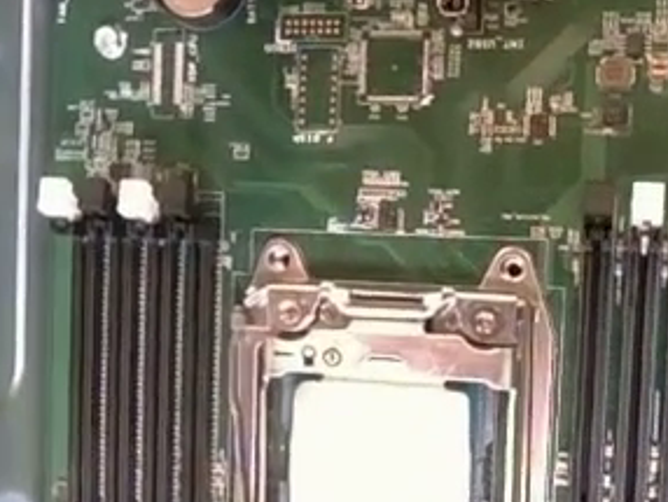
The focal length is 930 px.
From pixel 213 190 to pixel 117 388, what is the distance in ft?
0.18

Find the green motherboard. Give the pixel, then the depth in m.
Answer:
[468,68], 0.213 m

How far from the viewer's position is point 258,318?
224 millimetres

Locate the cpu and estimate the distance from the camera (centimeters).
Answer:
(384, 477), 20.8 centimeters

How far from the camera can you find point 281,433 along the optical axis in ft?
0.71

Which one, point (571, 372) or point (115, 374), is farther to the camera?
point (115, 374)

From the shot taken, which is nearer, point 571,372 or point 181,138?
point 571,372

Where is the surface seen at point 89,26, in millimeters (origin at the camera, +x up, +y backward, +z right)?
(55, -242, -59)

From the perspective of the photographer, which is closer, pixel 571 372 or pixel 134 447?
pixel 571 372

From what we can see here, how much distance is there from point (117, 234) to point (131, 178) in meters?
0.02

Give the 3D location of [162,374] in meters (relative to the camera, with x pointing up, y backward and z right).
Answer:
(-0.030, -0.229, -0.041)

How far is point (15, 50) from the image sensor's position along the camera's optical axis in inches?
9.33

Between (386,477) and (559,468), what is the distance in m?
0.04

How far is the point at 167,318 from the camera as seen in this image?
22.8 centimetres

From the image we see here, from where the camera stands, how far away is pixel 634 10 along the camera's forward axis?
20.2 cm

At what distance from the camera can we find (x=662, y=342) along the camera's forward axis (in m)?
0.20

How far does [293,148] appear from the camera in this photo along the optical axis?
8.85 inches

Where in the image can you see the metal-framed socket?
(260, 461)

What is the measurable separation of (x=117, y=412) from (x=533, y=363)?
10.4cm

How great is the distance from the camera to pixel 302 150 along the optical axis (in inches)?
8.82
